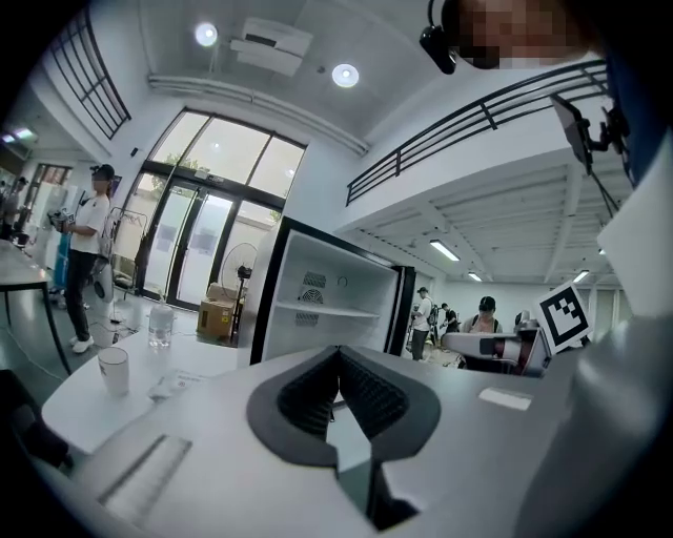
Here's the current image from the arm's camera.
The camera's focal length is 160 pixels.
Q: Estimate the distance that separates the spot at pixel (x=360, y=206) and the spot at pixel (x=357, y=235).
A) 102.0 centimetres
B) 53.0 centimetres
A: A
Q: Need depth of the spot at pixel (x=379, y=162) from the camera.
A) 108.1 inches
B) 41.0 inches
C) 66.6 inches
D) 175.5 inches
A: A
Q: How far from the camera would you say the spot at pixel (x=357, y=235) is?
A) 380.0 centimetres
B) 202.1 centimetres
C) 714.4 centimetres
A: A
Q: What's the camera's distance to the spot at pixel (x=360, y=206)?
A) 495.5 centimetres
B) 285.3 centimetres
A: B
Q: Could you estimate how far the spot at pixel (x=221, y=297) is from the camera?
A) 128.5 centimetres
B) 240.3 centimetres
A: B
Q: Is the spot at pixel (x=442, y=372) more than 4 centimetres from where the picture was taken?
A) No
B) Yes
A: B
